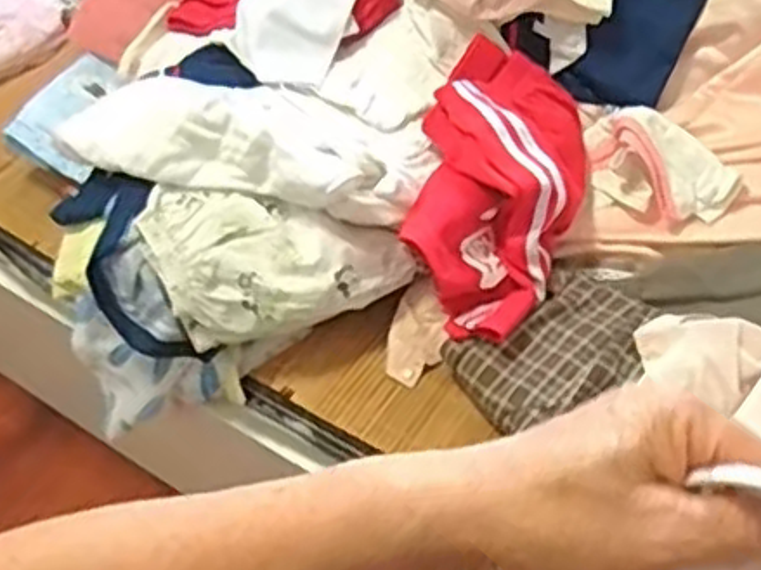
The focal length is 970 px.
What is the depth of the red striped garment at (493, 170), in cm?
88.9
